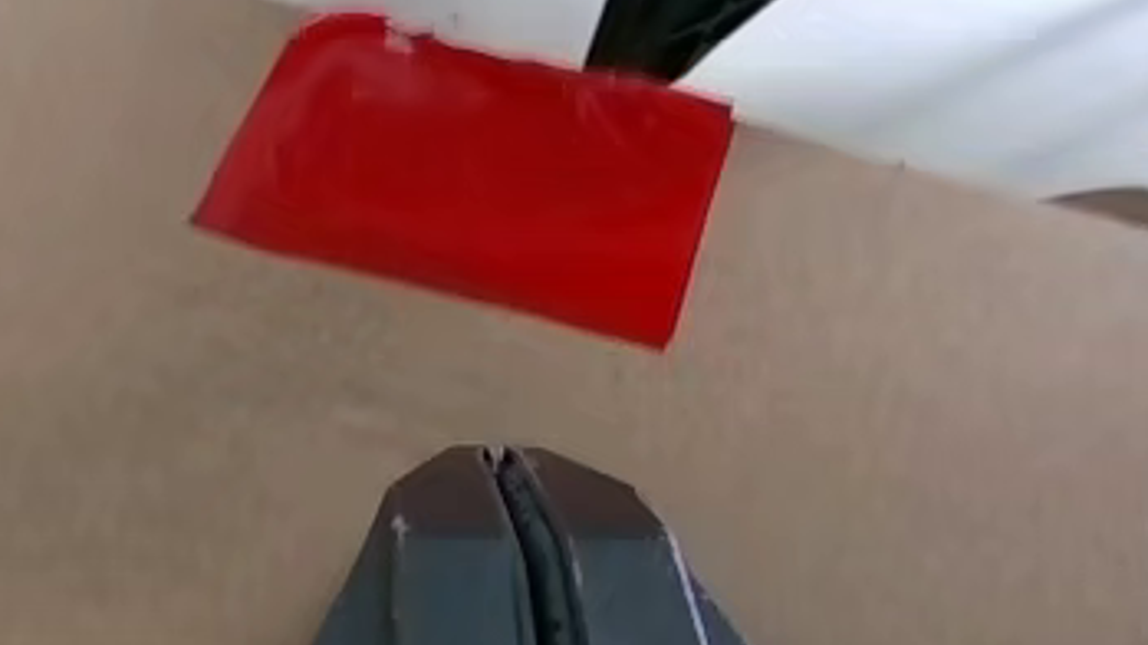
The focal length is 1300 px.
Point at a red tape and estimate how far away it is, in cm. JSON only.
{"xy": [416, 159], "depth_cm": 12.8}
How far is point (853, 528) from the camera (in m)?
0.11
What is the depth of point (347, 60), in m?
0.14
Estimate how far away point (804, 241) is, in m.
0.12
